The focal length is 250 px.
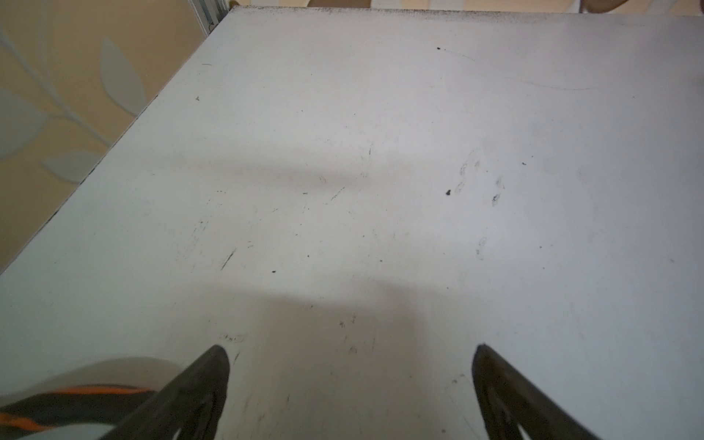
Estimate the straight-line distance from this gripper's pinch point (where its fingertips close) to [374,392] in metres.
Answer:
0.04

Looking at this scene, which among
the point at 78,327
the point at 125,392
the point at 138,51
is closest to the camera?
the point at 125,392

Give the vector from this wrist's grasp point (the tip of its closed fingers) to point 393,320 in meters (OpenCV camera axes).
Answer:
(0.024, 0.001, 0.040)

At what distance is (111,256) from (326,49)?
10.54 inches

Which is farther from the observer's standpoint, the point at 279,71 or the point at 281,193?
the point at 279,71

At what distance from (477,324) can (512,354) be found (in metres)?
0.02

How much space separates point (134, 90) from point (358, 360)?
15.10 inches

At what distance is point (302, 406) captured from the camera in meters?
0.12

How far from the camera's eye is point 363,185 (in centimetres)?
18.1

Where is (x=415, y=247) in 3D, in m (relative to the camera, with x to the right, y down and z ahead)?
(0.040, 0.017, 0.155)

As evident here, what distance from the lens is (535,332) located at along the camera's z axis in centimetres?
12.8

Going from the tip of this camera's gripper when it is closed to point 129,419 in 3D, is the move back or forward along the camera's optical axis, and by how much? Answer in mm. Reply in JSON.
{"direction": "back", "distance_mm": 33}

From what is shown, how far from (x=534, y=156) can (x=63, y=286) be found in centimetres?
33.2

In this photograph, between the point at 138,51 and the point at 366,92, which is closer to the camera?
the point at 366,92

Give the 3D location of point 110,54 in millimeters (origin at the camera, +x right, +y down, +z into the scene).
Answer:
(-265, -170, 270)

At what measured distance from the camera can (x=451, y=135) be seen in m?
0.20

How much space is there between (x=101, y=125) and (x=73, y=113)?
25mm

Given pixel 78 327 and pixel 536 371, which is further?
pixel 78 327

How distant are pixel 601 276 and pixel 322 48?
0.31 meters

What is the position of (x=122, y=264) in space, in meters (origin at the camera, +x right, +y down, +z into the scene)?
(-0.148, 0.027, 0.159)

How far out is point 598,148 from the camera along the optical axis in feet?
0.62

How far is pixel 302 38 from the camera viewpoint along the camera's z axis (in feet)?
0.96

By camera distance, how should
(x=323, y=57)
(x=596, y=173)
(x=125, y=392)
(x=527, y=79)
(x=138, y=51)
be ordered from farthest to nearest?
(x=138, y=51), (x=323, y=57), (x=527, y=79), (x=596, y=173), (x=125, y=392)

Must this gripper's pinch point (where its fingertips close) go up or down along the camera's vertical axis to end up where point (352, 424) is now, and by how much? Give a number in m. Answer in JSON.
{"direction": "down", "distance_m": 0.037}

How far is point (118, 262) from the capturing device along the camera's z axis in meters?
0.16

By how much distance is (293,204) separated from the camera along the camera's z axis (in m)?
0.18

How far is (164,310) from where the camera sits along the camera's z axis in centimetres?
14.3
